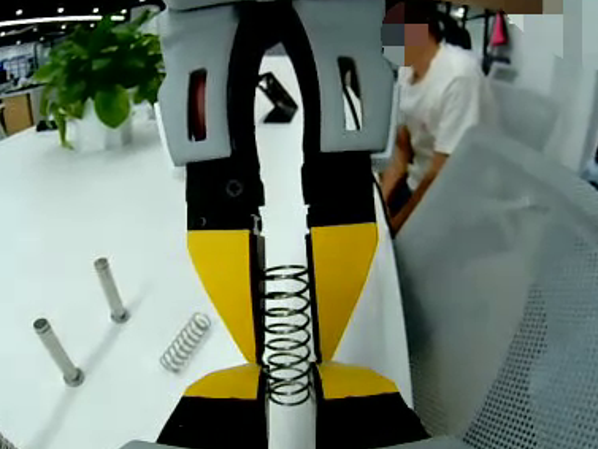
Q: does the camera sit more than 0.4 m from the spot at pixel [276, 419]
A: no
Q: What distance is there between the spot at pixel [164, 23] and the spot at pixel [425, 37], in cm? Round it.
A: 98 cm
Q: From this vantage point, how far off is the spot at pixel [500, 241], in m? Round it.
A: 0.24 m
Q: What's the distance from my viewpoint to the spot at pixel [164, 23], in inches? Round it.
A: 4 in
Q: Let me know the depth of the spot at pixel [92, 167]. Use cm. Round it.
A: 55 cm
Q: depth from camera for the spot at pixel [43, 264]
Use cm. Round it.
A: 30 cm
